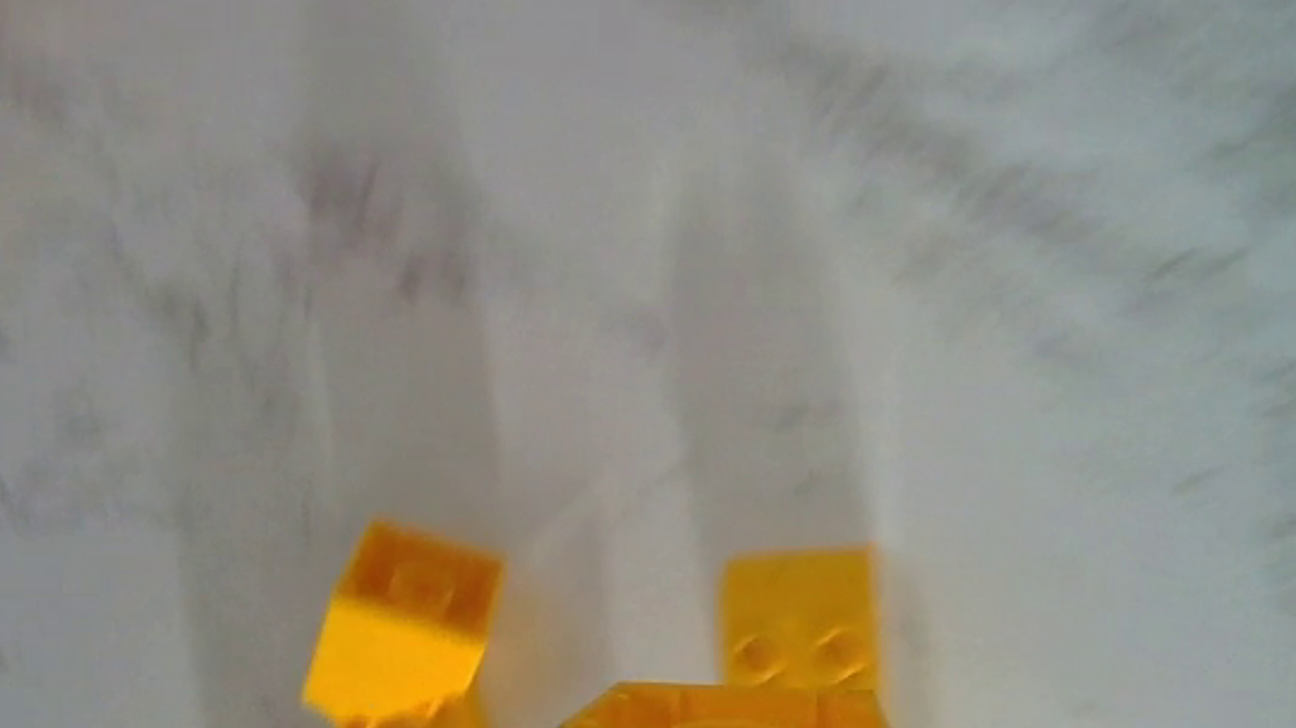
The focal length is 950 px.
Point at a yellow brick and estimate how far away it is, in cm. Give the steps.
Position in the image: (801, 619)
Endpoints: (725, 625), (875, 619)
Size in the image = √((875 - 725)² + (625 - 619)²) = 150 px
Real size ≈ 3.0 cm
Depth = focal length × real size / size in the image = 950 × 3.0 / 150 = 19.0 cm
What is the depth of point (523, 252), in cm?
23.8
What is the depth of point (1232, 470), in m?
0.192
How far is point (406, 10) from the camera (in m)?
0.261
